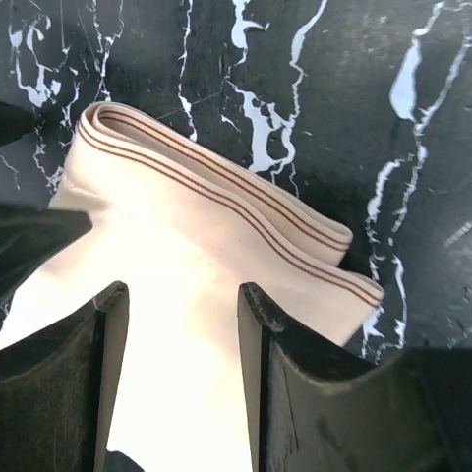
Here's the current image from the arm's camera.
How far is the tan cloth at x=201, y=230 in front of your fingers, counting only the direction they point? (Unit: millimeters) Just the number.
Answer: 51
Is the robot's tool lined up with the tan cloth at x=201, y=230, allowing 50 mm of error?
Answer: Yes.
